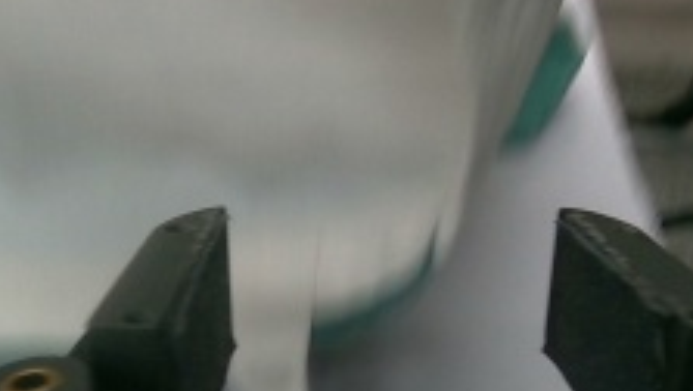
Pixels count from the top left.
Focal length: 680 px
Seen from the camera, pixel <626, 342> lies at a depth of 3.1 in.
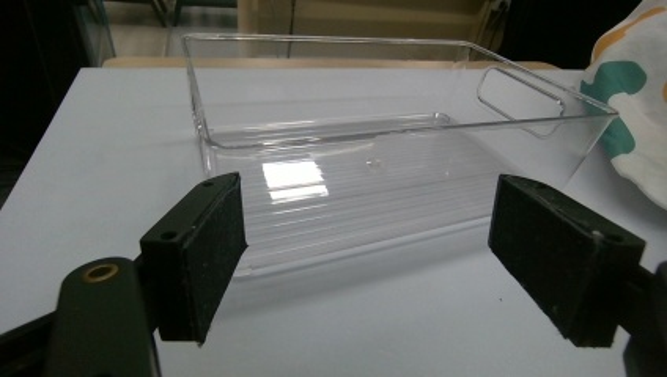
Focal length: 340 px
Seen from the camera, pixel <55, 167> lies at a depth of 9.3 in.
